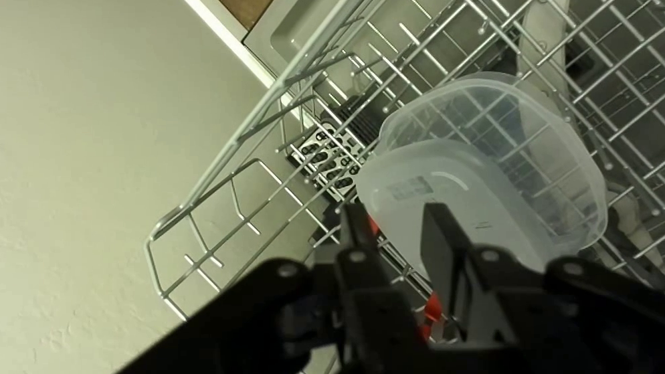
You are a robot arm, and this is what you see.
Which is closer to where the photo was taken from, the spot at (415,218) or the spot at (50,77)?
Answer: Comparing the spot at (415,218) with the spot at (50,77), the nearer to the camera is the spot at (415,218).
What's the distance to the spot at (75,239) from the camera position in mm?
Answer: The spot at (75,239) has a depth from the camera of 519 millimetres.
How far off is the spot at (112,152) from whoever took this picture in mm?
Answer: The distance from the camera to the spot at (112,152) is 630 millimetres.
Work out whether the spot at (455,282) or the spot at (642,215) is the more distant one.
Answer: Checking the spot at (455,282) against the spot at (642,215), the farther from the camera turns out to be the spot at (642,215).
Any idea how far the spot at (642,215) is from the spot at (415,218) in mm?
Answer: Straight-line distance, the spot at (642,215) to the spot at (415,218): 208 millimetres.
